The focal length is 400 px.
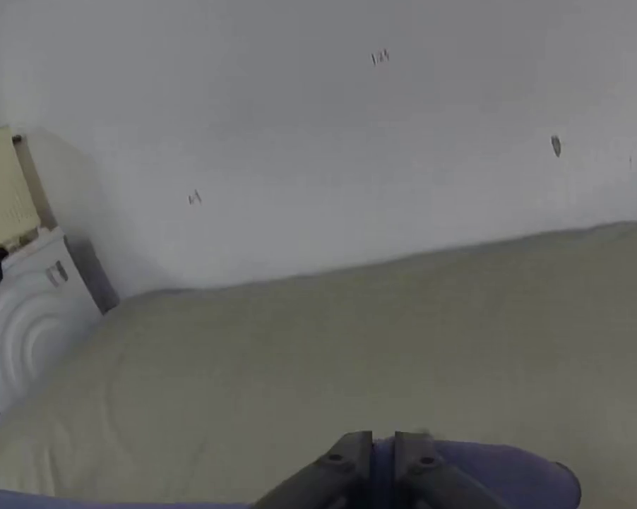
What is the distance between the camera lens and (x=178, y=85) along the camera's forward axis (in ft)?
3.388

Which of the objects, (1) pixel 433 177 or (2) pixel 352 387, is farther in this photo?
(1) pixel 433 177

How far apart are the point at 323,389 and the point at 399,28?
740 millimetres

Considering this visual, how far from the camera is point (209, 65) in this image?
0.975 meters

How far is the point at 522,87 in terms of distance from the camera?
73.1 cm

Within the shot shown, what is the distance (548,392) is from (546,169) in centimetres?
57.1

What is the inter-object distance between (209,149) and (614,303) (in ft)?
3.355

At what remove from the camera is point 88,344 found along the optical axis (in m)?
1.110

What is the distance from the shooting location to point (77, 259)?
5.066 ft

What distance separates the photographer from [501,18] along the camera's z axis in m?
0.686

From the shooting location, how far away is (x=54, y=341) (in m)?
1.209

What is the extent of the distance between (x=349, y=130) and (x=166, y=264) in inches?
31.29

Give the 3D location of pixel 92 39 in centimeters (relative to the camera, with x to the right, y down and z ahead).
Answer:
(-76.7, -69.0, 107.8)

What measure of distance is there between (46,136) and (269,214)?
104.8 cm

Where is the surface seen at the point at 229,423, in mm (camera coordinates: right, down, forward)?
(-143, 254, 571)

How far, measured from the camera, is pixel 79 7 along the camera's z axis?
1046 millimetres

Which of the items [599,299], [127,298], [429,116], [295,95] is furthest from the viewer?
[127,298]

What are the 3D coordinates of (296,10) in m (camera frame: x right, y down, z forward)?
(-0.072, -0.570, 0.837)

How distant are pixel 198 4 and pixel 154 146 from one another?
438 mm

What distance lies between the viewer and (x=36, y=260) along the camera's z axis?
3.953ft

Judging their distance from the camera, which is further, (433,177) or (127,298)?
(127,298)

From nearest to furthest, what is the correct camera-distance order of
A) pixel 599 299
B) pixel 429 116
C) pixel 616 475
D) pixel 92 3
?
pixel 616 475 < pixel 599 299 < pixel 429 116 < pixel 92 3

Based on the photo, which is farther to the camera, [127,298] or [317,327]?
[127,298]
